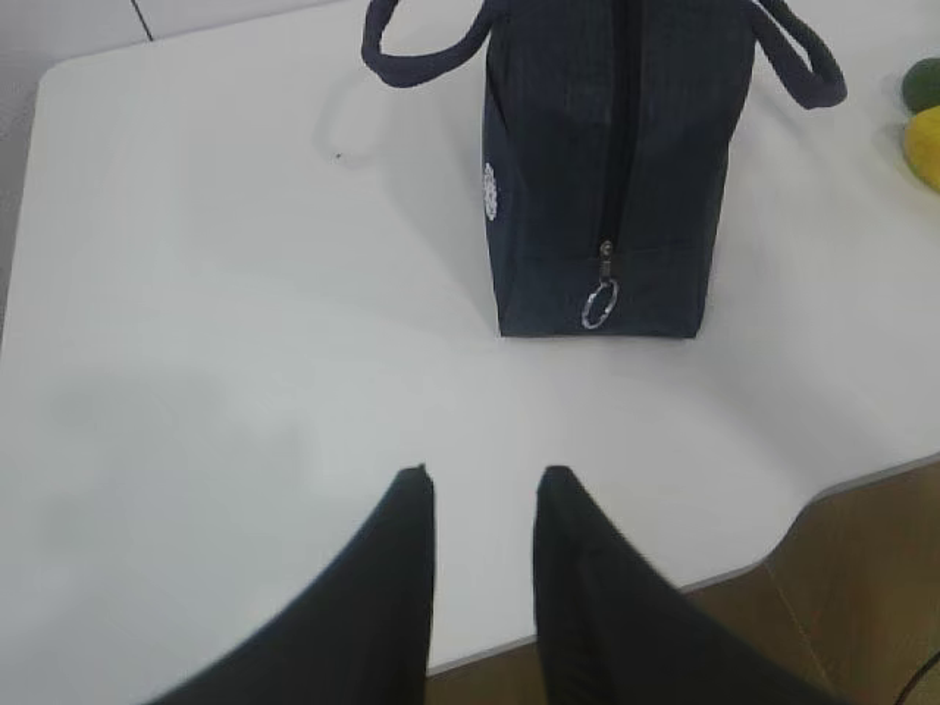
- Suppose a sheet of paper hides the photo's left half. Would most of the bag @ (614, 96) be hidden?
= no
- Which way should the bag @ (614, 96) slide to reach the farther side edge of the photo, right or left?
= left
